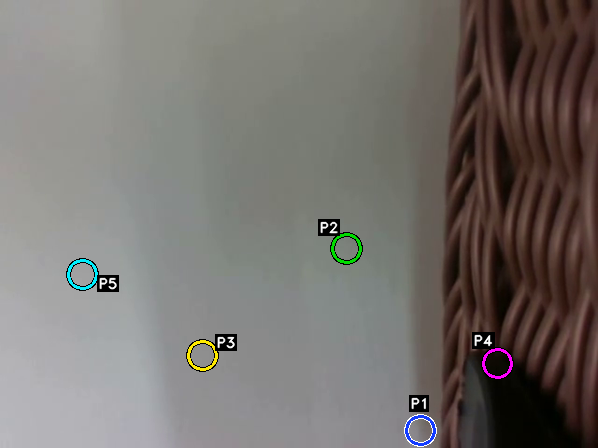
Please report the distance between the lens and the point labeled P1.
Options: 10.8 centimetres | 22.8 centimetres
22.8 centimetres
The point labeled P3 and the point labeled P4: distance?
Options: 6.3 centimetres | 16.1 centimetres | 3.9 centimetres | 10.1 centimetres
10.1 centimetres
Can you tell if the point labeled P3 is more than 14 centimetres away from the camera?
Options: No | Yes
Yes
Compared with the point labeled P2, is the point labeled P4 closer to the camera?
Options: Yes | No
Yes
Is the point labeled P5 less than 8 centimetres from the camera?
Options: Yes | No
No
